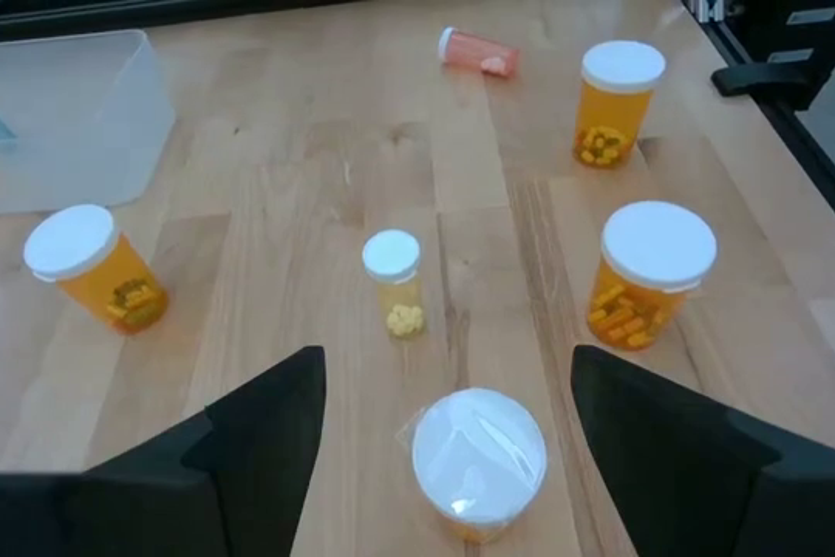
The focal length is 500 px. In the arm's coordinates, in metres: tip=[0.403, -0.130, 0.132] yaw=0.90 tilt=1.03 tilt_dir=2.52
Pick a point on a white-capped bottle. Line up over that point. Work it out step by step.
White-capped bottle: pixel (480, 454)
Spot straight below the gripper: (454, 474)
Gap right in the picture ≈ 0.009 m
Gap up in the picture ≈ 0.006 m
Picture right, in the arm's axes = (cos(yaw), sin(yaw)) = (cos(0.90), sin(0.90)) = (0.622, 0.783)
Picture up, in the arm's axes = (-sin(yaw), cos(yaw)) = (-0.783, 0.622)
Move = gap right * picture right + gap up * picture up = 0.009 * (0.622, 0.783) + 0.006 * (-0.783, 0.622) = (0.001, 0.011) m
Target = tip + move = (0.403, -0.130) + (0.001, 0.011) = (0.404, -0.119) m
Distance to move = sqrt(0.001^2 + 0.011^2) = 0.011 m
Lined up before the move (within 0.02 m)? 0.011 < 0.02, so yes
